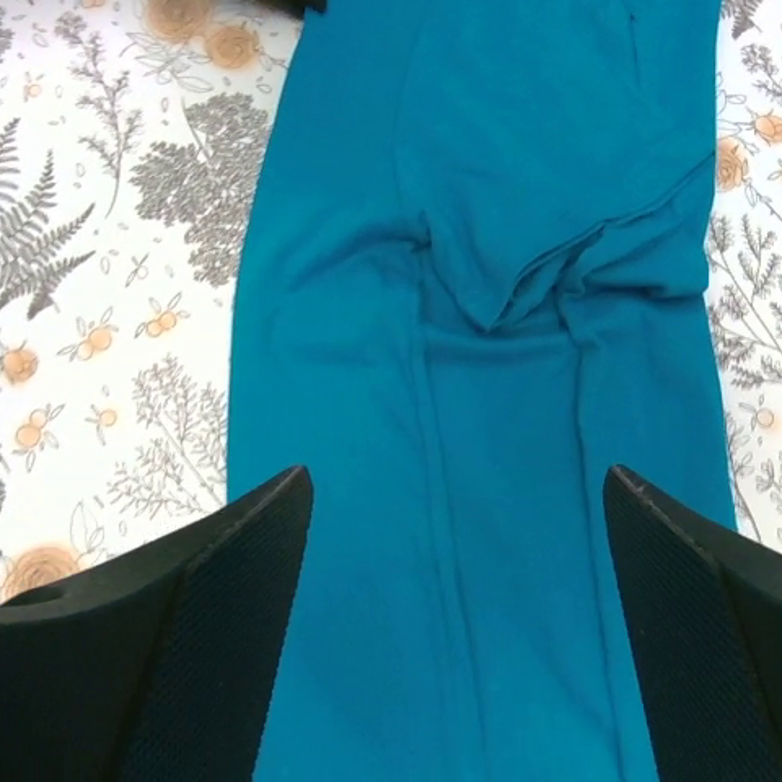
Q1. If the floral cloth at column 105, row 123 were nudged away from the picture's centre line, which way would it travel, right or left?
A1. left

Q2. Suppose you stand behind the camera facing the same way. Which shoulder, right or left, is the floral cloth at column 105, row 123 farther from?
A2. right

